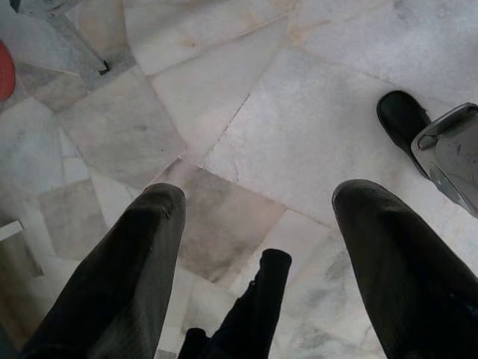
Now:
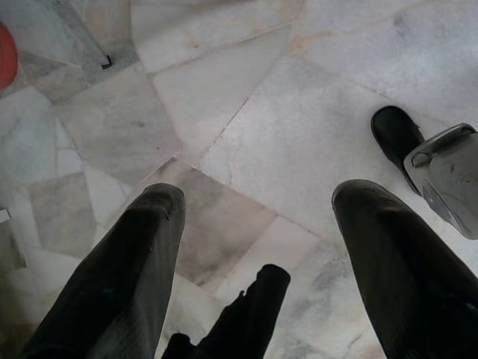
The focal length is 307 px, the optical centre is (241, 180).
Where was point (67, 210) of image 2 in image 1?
[78, 217]
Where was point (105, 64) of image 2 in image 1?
[103, 70]
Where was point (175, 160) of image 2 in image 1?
[181, 161]
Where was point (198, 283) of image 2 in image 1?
[212, 280]
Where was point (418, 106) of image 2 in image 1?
[423, 90]
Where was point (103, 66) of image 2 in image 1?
[101, 72]
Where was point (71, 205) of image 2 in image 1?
[81, 212]
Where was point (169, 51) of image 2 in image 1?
[166, 52]
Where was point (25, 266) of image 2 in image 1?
[42, 274]
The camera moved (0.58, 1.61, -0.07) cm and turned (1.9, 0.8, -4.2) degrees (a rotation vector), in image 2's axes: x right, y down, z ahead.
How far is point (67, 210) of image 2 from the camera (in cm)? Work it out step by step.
In image 1: (78, 217)
Lens distortion: small
With the camera's turn undone = (78, 217) rotated by (-1.9, -0.8, 4.2) degrees = (69, 215)
Shift in y = 215 - 210 = 5 px, too small to triangulate
Estimated depth ≈ 90.8 cm
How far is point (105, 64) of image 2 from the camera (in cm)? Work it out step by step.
In image 1: (103, 70)
Lens distortion: small
With the camera's turn undone = (103, 70) rotated by (-1.9, -0.8, 4.2) degrees = (108, 71)
Shift in y = 71 - 64 = 7 px, too small to triangulate
Estimated depth ≈ 73.6 cm
